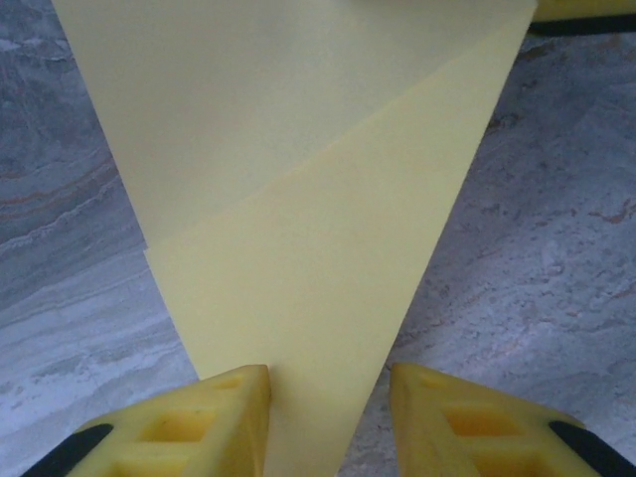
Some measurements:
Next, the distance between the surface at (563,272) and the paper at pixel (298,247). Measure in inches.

~2.9 in

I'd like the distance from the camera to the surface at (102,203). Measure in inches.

Roughly 4.2 in.

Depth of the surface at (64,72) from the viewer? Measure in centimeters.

That's 10.9 cm.

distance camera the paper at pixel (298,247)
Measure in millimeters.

The depth is 95 mm.

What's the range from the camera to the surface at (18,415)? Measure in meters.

Roughly 0.106 m.

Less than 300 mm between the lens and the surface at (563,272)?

Yep.

